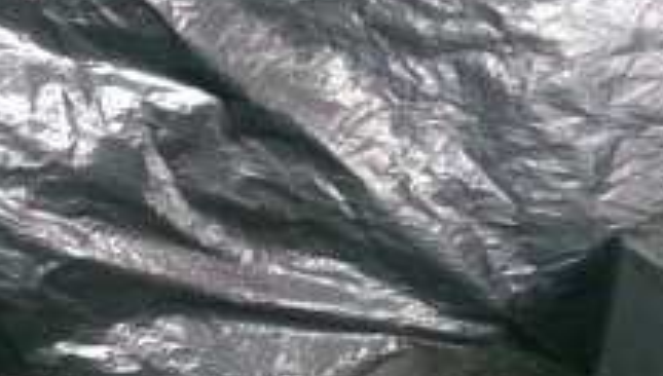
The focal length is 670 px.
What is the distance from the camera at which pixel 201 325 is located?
0.102 metres

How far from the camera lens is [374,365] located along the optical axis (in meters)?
0.107

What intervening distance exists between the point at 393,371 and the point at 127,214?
0.048m

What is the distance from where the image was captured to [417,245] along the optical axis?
0.348 ft

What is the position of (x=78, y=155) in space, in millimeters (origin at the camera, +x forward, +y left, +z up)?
(97, 38, 5)

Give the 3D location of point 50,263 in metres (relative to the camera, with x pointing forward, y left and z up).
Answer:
(0.094, 0.042, -0.011)

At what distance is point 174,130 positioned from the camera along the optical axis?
0.102 metres

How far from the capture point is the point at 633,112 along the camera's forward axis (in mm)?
115

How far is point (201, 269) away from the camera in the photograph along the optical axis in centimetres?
10.3

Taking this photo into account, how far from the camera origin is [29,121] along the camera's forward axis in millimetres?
97

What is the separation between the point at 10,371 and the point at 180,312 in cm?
2.7

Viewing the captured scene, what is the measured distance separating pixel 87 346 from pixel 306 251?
0.123 ft

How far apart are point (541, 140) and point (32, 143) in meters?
0.078

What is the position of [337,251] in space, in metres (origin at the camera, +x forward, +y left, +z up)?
(0.107, -0.001, -0.010)

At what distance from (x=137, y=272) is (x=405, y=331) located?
43 mm

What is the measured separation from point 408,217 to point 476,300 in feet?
0.059

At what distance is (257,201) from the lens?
105 mm

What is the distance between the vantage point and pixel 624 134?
0.114 metres
